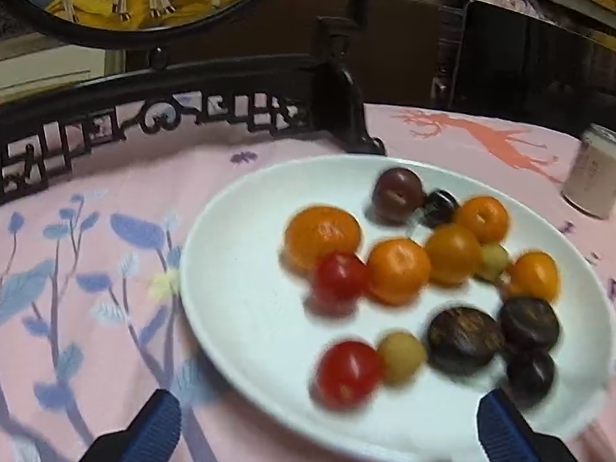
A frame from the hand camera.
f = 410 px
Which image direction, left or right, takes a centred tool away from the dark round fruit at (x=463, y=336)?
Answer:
Left
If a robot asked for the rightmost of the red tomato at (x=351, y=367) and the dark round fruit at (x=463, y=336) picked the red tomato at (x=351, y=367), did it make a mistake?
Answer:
Yes
